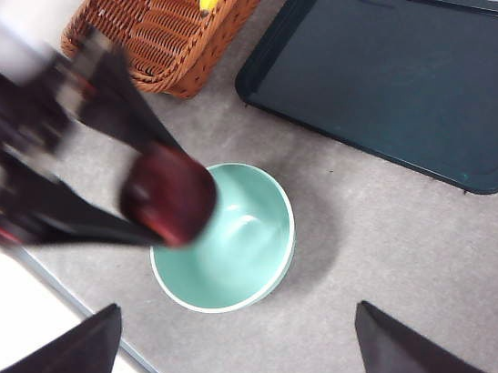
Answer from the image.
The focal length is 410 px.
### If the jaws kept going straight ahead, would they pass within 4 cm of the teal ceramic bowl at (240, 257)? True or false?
False.

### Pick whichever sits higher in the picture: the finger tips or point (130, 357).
The finger tips.

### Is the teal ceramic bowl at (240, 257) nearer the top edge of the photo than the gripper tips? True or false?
True.

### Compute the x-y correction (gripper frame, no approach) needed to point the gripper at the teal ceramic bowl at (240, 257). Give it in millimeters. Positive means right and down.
[2, 92]

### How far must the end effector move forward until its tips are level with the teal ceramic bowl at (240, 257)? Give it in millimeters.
221

